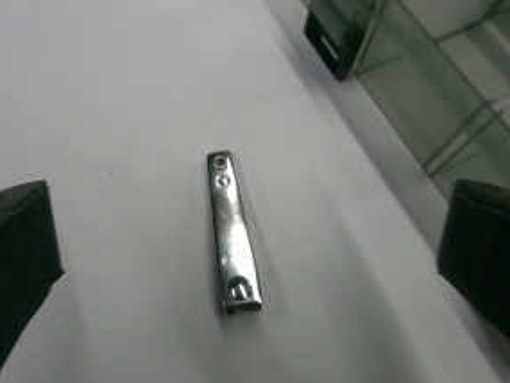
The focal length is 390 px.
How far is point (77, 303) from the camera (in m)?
0.128
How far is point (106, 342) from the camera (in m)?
0.123
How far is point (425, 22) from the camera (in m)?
0.140
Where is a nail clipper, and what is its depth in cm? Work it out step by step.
Position in the image: (231, 231)
Edge pixels: (222, 151), (242, 311)
Span in the image = sqrt((242 - 222)^2 + (311 - 151)^2) = 161 px
Real span ≈ 5.6 cm
Distance from the camera = focal length * real span / span in the image = 390 * 5.6 / 161 = 13.6 cm
